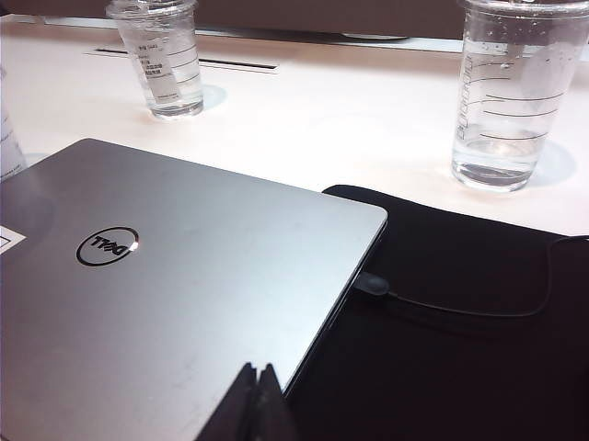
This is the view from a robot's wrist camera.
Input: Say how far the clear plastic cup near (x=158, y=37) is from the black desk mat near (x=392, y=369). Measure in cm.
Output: around 40.2 cm
